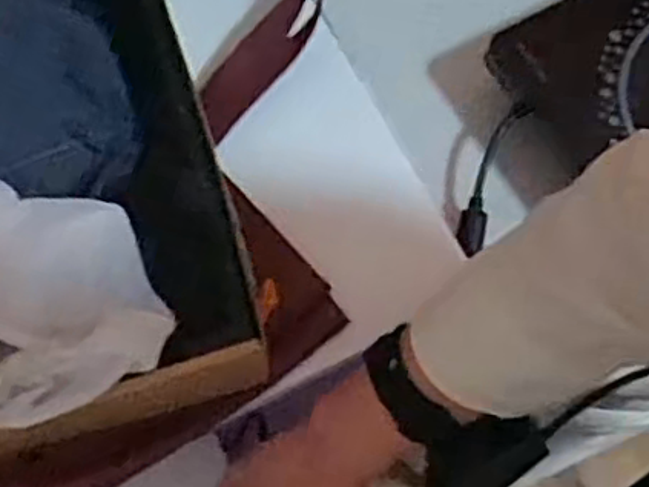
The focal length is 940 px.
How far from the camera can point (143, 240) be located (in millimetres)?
542

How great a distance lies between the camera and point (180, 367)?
0.489 m

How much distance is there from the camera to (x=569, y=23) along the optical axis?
69.4 cm

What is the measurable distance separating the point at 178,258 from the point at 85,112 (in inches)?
4.77

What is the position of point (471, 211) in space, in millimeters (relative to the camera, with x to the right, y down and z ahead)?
(104, -23, 680)

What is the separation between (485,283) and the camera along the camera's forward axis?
489 millimetres

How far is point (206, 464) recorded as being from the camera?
2.151ft

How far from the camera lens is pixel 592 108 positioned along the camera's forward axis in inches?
26.56

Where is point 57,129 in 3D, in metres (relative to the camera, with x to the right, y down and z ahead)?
(-0.167, -0.071, 0.575)

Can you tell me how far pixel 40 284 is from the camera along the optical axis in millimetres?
515

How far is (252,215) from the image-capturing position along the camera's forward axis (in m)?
0.598

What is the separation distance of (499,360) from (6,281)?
26.6 centimetres

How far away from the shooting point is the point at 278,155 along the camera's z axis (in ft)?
2.040

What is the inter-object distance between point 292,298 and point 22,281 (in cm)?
16.4

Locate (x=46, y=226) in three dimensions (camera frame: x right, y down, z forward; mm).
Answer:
(-158, -10, 523)
